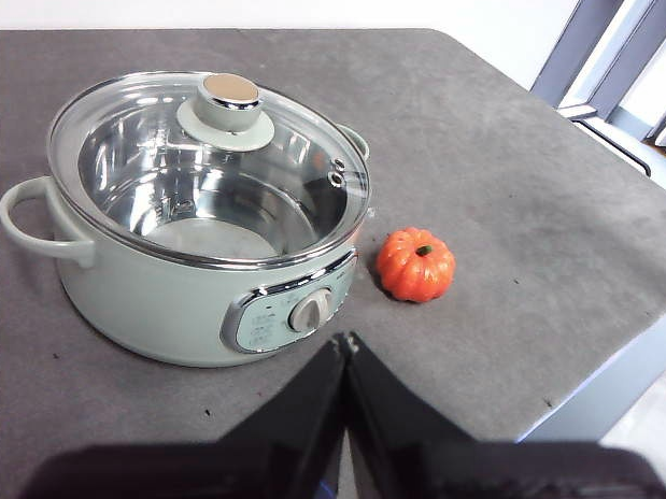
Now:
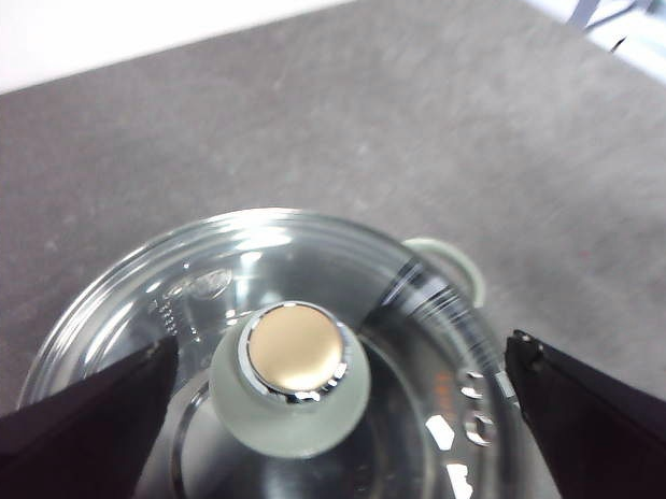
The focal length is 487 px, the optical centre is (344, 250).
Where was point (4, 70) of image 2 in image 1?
[57, 11]
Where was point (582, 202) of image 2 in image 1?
[480, 179]
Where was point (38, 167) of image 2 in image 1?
[68, 75]
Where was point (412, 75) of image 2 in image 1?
[370, 82]
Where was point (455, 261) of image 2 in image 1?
[356, 148]
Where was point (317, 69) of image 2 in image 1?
[297, 64]
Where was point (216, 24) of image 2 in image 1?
[224, 20]
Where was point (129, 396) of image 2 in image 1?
on the gripper
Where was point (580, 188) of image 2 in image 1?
[481, 171]
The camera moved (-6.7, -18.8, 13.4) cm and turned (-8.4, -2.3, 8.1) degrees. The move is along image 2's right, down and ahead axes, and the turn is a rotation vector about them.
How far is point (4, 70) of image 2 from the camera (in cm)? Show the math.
Match in image 1: (57, 11)
Lens distortion: small
Without the rotation = (57, 11) rotated by (8.4, 2.3, -8.1) degrees = (24, -32)
Disparity in y = -32 - 70 = -102 px
Pixels from centre = -32 - 250 = -282 px
Depth = (focal length * move down - pixels from centre * move ahead) / disparity = (487 * (-18.8) - (-282) * 13.4) / (-102) = (-9155.6 - (-3778.8)) / (-102) = -5376.8 / (-102) = 52.7 cm
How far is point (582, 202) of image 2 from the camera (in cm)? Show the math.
Match in image 1: (480, 179)
Lens distortion: small
Without the rotation = (480, 179) rotated by (8.4, 2.3, -8.1) degrees = (489, 82)
Disparity in y = 82 - 202 = -120 px
Pixels from centre = 82 - 250 = -168 px
Depth = (focal length * move down - pixels from centre * move ahead) / disparity = (487 * (-18.8) - (-168) * 13.4) / (-120) = (-9155.6 - (-2251.2)) / (-120) = -6904.4 / (-120) = 57.5 cm
